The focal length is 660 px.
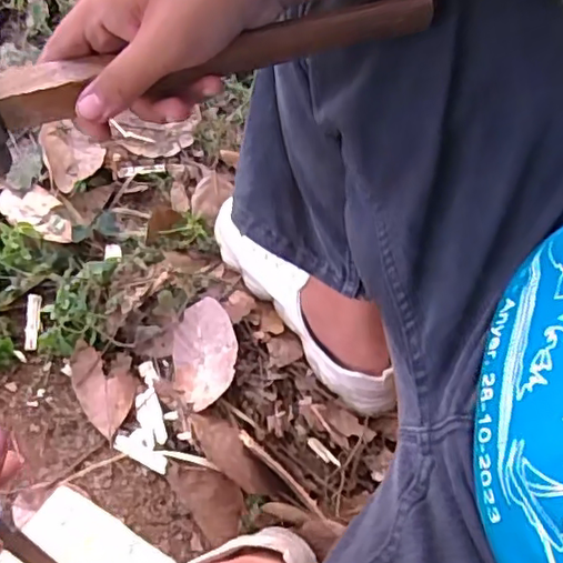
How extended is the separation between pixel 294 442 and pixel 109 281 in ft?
0.852

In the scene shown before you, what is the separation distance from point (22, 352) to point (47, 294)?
6.6 cm

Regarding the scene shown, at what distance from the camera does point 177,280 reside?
717 mm

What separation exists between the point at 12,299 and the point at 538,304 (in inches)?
21.59

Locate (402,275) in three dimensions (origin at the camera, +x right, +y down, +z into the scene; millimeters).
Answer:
(76, -5, 434)

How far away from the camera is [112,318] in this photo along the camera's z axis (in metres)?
0.698

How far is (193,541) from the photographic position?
64.9 centimetres

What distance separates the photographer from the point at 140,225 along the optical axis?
2.529ft

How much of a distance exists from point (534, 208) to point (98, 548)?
0.360 metres

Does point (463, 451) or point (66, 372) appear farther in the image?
point (66, 372)

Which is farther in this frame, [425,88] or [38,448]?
[38,448]

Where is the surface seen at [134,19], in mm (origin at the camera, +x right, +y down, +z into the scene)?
(-76, -135, 319)

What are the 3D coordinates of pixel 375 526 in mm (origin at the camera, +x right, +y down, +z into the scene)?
(52, 140, 405)

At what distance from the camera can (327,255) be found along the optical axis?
23.78 inches

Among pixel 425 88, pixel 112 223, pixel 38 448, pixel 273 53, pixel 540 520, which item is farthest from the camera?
pixel 112 223

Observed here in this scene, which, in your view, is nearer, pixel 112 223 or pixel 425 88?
pixel 425 88

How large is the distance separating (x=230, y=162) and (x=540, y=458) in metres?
0.602

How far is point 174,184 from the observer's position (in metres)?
0.800

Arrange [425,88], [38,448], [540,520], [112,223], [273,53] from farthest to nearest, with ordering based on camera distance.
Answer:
[112,223] > [38,448] > [425,88] > [273,53] > [540,520]

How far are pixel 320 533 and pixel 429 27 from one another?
1.527ft

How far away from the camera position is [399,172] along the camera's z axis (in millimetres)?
418

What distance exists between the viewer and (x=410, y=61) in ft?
1.295

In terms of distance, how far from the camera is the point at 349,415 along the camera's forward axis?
0.700m
